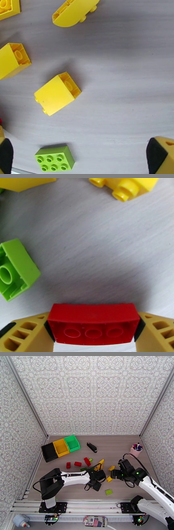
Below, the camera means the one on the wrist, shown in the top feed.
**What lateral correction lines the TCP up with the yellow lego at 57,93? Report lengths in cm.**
Lining my fingers up with the yellow lego at 57,93 takes a sideways move of 2.9 cm left.

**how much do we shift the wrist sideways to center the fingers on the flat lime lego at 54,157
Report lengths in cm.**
Lining my fingers up with the flat lime lego at 54,157 takes a sideways move of 4.0 cm left.

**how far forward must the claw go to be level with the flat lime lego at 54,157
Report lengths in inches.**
Along where the gripper points, the separation between its tips and the flat lime lego at 54,157 is 2.6 in.

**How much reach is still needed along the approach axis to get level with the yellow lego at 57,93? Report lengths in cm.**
Along where the gripper points, the separation between its tips and the yellow lego at 57,93 is 8.9 cm.

